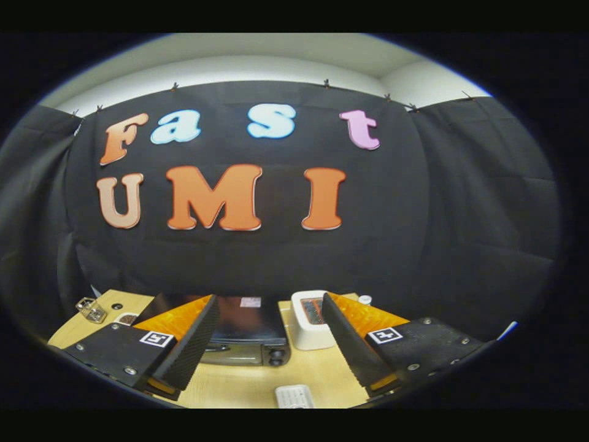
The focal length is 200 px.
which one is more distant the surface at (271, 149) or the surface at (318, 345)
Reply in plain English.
It would be the surface at (271, 149).
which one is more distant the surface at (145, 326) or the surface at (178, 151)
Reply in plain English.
It would be the surface at (178, 151).
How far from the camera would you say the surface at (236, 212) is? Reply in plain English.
Roughly 0.742m from the viewpoint.
